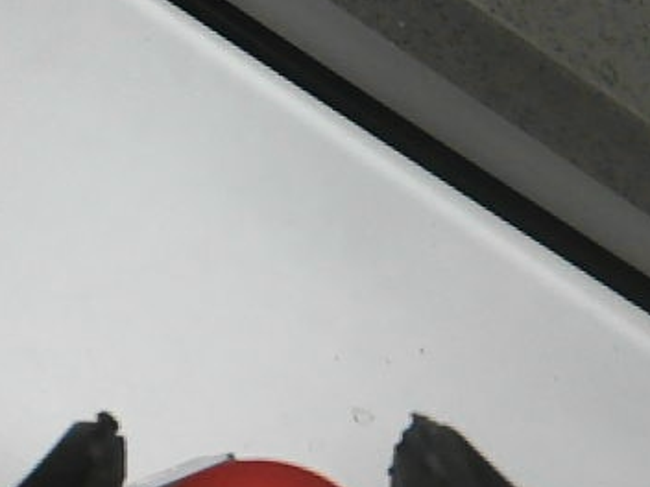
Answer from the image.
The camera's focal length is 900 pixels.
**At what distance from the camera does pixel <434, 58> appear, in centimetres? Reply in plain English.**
Maybe 35.5 cm.

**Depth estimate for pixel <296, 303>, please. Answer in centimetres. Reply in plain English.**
About 36.8 cm.

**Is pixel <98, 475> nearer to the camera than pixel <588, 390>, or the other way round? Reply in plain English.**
It's pixel <98, 475>.

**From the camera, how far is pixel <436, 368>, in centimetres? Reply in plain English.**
Close to 37.7 cm.

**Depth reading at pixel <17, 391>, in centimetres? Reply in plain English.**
It's 32.0 cm away.

